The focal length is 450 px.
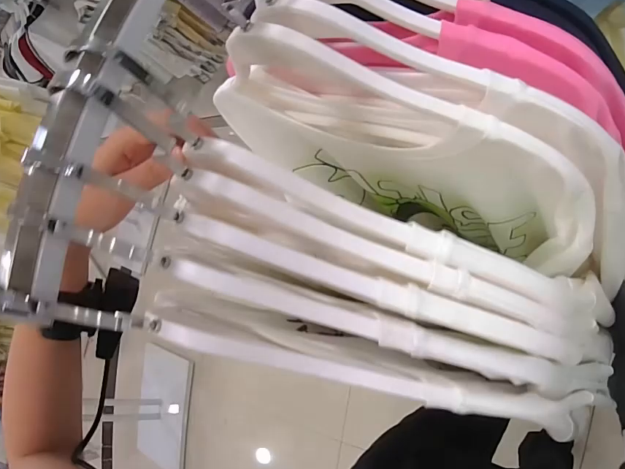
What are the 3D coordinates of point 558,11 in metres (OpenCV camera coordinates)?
(0.169, -0.170, 0.265)

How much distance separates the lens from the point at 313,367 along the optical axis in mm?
243

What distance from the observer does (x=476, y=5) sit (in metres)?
0.267

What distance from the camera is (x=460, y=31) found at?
0.871 ft

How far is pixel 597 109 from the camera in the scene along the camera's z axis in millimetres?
271

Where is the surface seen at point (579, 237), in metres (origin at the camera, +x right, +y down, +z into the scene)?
(0.211, 0.001, 0.313)

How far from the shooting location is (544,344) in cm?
24.0

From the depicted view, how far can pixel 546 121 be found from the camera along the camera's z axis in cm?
24.8

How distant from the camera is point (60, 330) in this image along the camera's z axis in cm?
29.3

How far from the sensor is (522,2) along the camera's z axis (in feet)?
0.873

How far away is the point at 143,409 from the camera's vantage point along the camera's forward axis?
2.232 metres
